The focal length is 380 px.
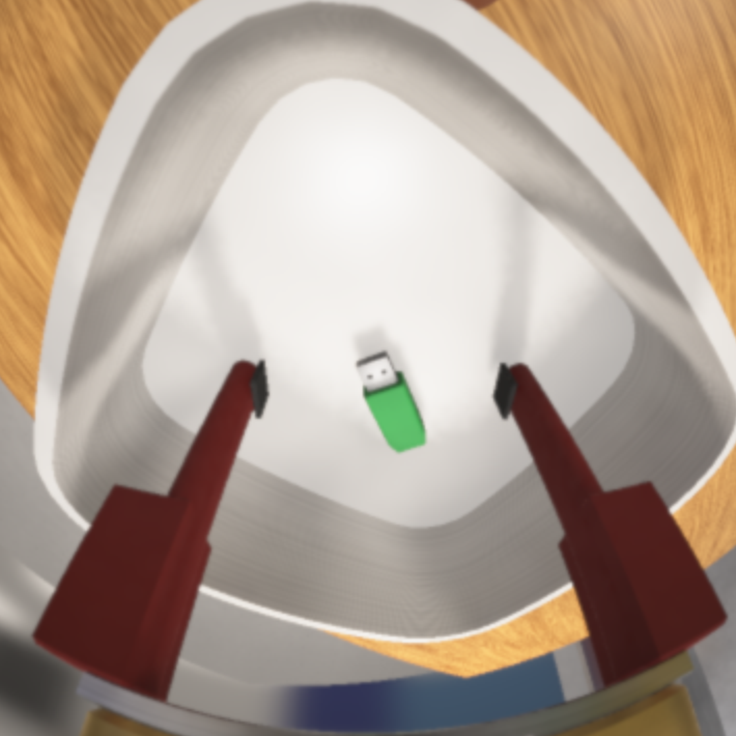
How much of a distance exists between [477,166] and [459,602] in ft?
0.626

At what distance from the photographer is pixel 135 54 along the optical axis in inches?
3.16

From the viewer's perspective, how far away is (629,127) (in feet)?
0.326

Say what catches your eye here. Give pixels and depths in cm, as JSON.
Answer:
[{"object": "USB stick", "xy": [390, 403], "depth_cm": 14.3}, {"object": "bin", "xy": [365, 274], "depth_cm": 12.6}]

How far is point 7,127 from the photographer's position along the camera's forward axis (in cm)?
8.4

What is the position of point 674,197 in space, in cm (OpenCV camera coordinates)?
(13.1, -6.3, 11.4)

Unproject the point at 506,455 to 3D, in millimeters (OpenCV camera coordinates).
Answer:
(68, 44, 178)

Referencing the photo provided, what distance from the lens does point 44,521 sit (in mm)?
1768

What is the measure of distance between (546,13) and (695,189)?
9.9cm

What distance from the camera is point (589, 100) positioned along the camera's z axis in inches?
3.74

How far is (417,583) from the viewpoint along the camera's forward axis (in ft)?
0.582

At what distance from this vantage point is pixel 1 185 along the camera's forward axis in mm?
98

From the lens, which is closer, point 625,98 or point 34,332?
point 625,98

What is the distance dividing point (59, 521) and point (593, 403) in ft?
8.940

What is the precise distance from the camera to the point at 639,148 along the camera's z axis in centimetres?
10.3

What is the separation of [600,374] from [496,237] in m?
0.087

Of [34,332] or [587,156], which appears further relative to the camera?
[34,332]
